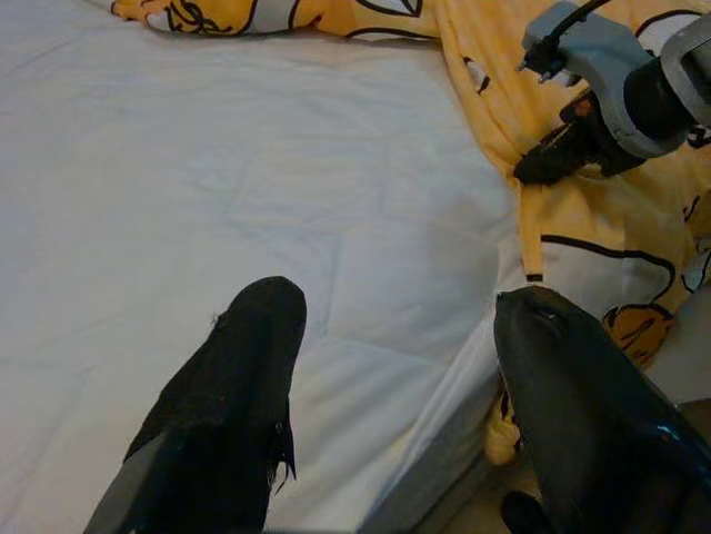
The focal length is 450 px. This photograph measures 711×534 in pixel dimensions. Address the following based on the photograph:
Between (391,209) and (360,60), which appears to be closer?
(391,209)

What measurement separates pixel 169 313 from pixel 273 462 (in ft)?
0.74

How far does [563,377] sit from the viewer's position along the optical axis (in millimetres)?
72

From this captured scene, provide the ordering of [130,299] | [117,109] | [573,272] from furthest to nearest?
[117,109] → [573,272] → [130,299]

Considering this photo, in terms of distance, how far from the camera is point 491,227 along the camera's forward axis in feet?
1.13

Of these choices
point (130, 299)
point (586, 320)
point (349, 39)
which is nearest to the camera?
point (586, 320)

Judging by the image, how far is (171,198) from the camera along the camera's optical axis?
13.25 inches

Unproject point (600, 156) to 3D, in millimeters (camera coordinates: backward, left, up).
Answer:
(-302, -161, 73)

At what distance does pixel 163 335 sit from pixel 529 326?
23.8 centimetres

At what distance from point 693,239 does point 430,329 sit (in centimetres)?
28.1

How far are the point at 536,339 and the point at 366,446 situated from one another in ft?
0.70

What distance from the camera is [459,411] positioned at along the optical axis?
31.2cm

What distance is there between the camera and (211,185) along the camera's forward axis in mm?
348

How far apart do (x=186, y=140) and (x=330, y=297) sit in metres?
0.20

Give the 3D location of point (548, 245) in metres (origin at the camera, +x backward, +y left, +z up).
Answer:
(-0.338, -0.141, 0.014)

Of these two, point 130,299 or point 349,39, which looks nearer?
point 130,299

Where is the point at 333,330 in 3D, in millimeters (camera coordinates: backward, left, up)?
(-280, 17, -42)

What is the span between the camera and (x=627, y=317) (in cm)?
39.3

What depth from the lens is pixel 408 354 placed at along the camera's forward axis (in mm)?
289

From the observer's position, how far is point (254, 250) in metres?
0.30

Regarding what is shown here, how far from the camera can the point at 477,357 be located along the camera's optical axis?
0.31 m

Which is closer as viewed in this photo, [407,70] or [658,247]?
[658,247]

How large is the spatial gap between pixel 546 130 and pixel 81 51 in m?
0.49
